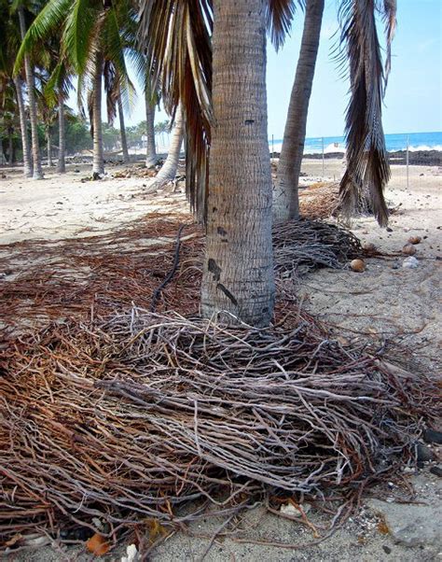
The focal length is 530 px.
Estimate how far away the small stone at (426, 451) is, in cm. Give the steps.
Endpoints: (420, 442), (420, 462)
Actual size ≈ 10.2 cm
Apparent size = 462 - 442 = 20 px
Distance = focal length * actual size / apparent size = 530 * 10.2 / 20 = 270.3 cm
